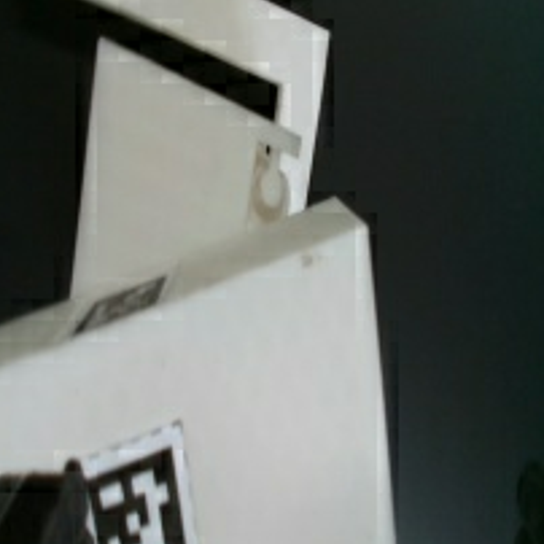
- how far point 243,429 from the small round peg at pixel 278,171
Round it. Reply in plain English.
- Just about 4 cm.
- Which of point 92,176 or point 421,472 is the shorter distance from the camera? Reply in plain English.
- Point 92,176 is closer to the camera.
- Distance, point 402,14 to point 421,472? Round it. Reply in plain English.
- roughly 17 cm
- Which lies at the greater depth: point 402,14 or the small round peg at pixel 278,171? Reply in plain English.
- Looks like point 402,14.
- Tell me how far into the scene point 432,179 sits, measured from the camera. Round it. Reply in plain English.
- I'd estimate 26 cm.
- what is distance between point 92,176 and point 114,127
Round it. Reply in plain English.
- The distance is about 1 cm.
